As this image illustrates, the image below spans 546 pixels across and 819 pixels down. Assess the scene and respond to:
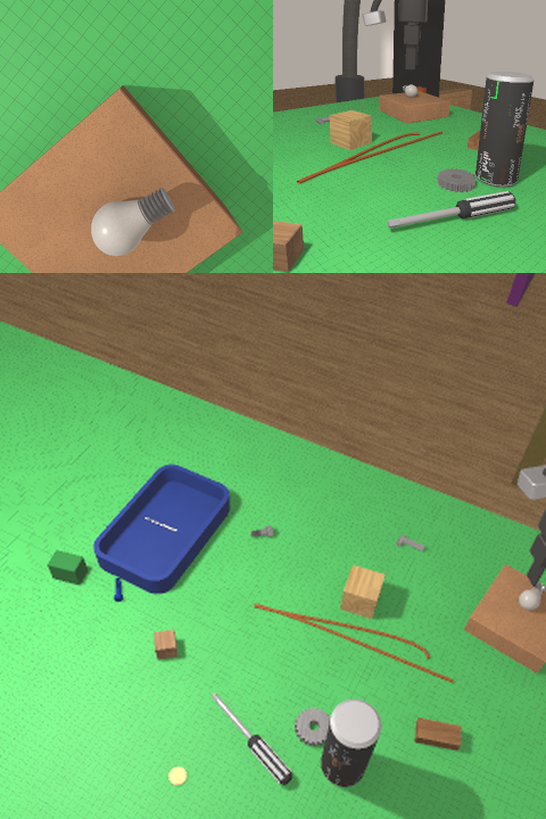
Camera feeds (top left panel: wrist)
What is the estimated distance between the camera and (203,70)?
6.78 inches

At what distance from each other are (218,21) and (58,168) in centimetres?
12.5

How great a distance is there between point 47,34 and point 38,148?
0.071 metres

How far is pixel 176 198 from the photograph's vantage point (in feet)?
0.505

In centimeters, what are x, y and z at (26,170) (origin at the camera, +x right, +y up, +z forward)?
(-5.9, -1.8, 15.0)

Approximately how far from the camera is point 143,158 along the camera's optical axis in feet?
0.488

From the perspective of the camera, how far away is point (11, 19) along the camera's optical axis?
16.5 cm

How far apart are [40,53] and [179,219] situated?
127 mm

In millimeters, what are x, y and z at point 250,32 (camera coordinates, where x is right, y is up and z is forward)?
(68, 62, 167)

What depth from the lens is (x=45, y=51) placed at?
0.556ft

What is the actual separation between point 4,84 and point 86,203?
8.9 centimetres

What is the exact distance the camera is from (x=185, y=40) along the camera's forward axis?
168mm

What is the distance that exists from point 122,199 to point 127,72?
0.076 m

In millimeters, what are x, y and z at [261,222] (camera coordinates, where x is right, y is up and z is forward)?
(88, -60, 196)

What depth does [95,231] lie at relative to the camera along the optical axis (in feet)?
0.440

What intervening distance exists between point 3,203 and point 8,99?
0.209 ft

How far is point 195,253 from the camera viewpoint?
0.531 feet

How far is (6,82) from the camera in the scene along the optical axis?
174 mm
